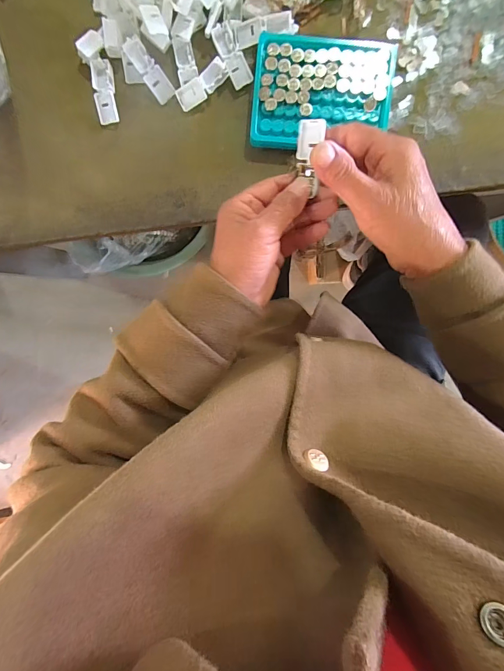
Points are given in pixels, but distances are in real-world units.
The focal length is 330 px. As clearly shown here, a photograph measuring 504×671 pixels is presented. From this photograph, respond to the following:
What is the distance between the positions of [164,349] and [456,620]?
8.49 inches

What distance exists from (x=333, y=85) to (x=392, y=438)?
31.7cm

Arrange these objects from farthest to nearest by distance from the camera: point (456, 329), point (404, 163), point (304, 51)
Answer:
point (304, 51) > point (456, 329) > point (404, 163)

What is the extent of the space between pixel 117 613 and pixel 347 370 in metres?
0.189

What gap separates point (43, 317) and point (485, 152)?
47.01 inches

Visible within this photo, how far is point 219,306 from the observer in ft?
0.824

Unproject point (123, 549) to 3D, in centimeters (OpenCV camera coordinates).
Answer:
(-5.9, 9.8, 14.9)

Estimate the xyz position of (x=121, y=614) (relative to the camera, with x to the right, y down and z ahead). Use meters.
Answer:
(-0.055, 0.118, 0.138)

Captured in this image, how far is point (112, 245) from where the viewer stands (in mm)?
862

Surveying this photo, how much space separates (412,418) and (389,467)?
0.040 m

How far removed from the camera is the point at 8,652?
0.394 ft

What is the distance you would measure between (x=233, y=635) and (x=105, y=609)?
2.13 inches

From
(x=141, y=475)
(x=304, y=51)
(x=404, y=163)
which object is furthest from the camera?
(x=304, y=51)

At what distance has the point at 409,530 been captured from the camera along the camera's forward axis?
12.4 centimetres

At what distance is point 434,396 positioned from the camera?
0.786 ft

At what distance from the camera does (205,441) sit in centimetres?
18.9

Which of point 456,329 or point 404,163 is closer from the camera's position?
point 404,163

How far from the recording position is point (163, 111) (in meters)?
0.329

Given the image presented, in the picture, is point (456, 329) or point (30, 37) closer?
point (456, 329)

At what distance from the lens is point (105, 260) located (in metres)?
0.838

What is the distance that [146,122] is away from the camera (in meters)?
0.331

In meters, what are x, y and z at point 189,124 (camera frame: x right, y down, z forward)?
(-0.063, -0.214, 0.333)

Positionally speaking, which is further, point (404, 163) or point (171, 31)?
point (171, 31)
